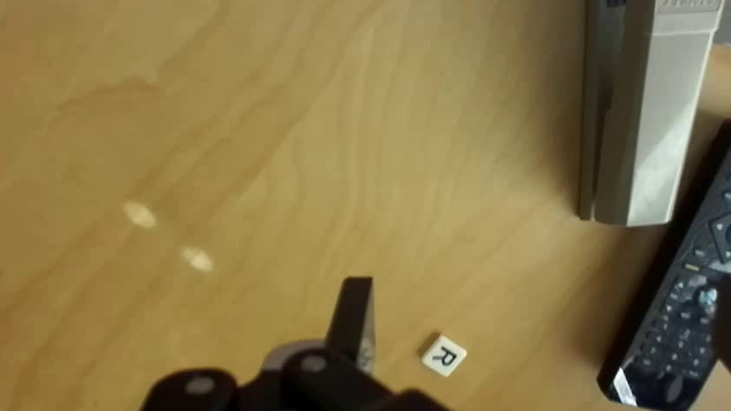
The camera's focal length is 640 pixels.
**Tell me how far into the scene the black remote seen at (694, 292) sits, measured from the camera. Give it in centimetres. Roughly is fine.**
roughly 32 cm

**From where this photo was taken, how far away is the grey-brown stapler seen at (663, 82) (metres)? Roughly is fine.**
roughly 0.28 m

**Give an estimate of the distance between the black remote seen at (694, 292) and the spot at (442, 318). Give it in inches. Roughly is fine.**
roughly 5 in

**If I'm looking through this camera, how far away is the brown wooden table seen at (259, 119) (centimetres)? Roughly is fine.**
roughly 30 cm

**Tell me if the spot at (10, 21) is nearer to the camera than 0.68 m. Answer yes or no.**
yes

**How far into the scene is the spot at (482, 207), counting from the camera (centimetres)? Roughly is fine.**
roughly 33 cm

